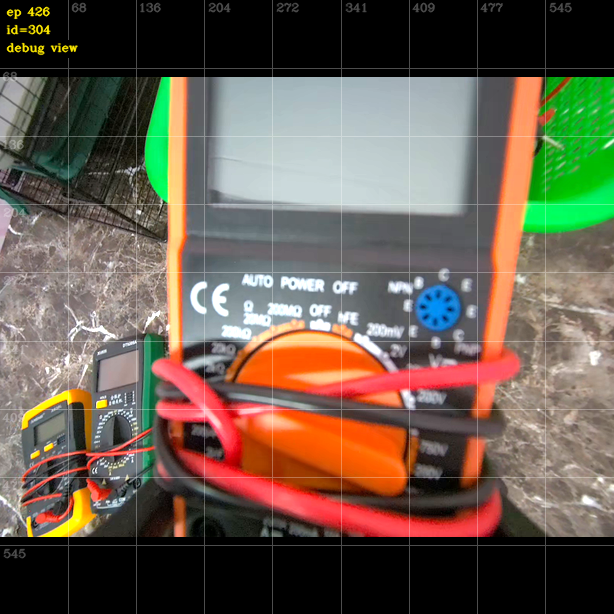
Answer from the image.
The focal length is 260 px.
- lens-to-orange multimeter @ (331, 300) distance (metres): 0.056
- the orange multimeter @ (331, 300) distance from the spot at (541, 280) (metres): 0.255
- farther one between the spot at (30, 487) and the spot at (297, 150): spot at (30, 487)
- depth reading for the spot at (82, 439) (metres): 0.307
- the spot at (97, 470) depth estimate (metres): 0.284
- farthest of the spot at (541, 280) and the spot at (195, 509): spot at (541, 280)
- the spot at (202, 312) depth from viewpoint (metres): 0.061
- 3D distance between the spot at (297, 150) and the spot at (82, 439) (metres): 0.400
